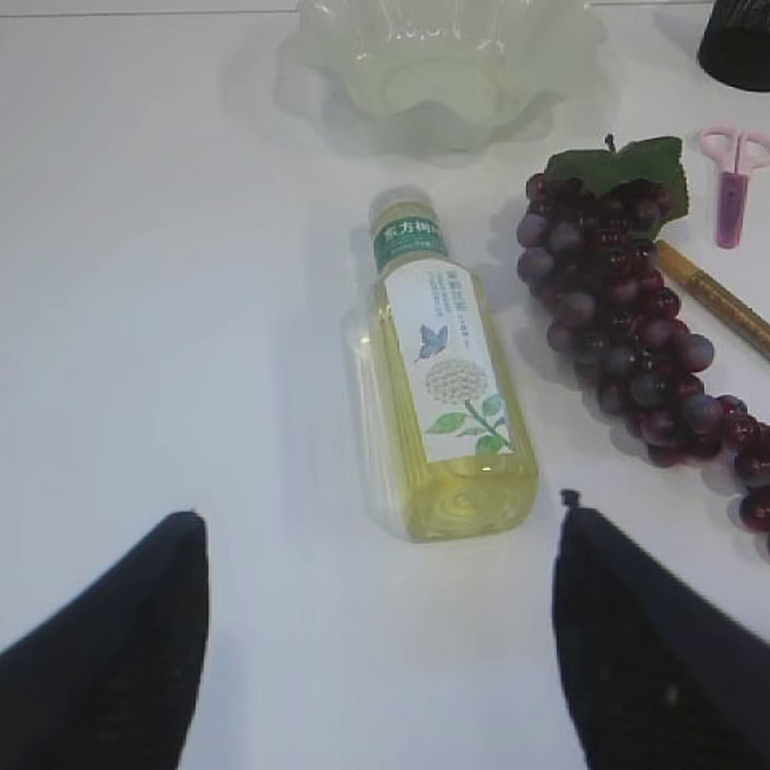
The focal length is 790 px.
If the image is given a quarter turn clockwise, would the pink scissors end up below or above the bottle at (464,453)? below
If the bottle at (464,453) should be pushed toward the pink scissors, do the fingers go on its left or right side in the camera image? left
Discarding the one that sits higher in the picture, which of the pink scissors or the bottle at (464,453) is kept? the bottle
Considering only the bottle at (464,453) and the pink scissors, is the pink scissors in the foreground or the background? the background
